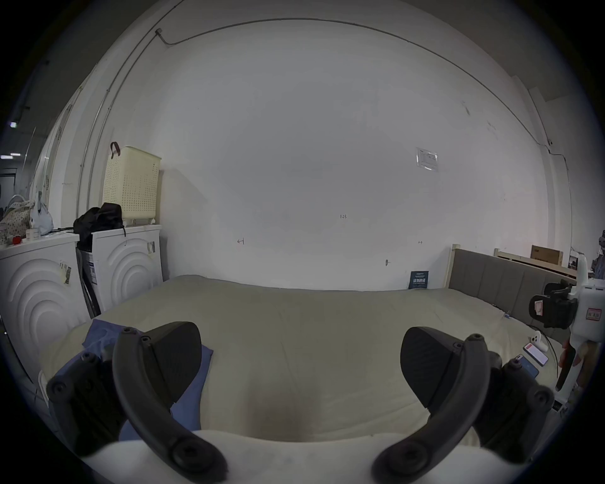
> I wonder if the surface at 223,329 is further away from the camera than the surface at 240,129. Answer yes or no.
No.
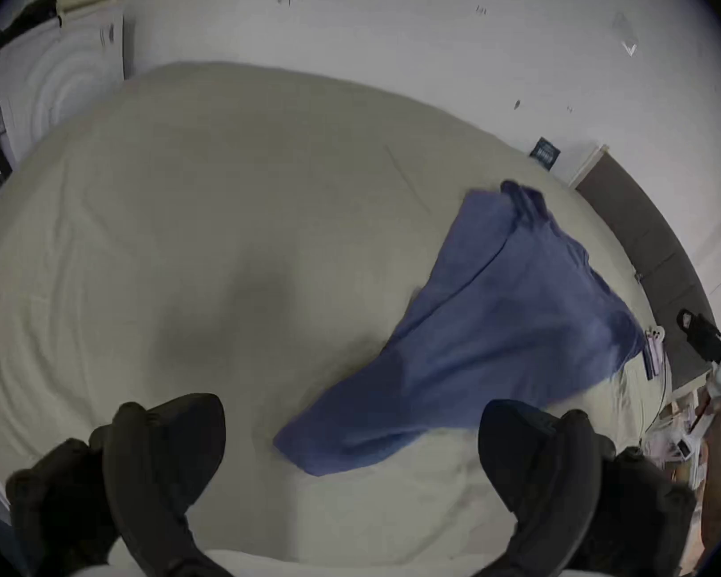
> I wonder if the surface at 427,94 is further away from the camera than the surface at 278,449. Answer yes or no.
Yes.
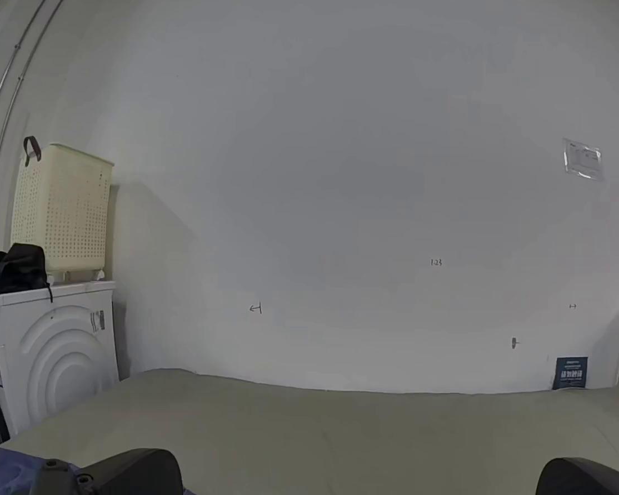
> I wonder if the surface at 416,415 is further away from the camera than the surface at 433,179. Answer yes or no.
No.
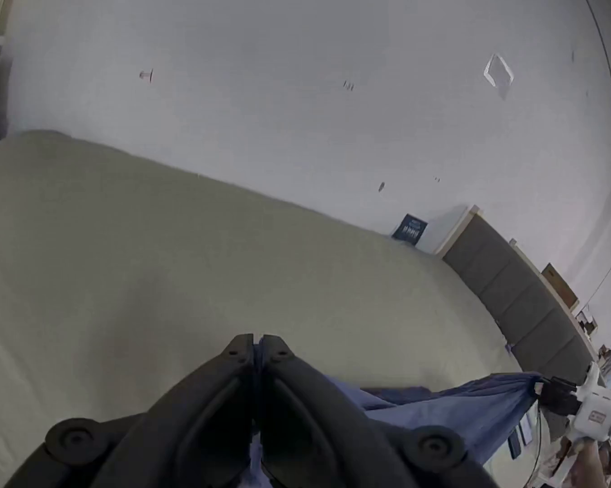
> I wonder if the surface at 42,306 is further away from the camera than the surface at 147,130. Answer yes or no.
No.
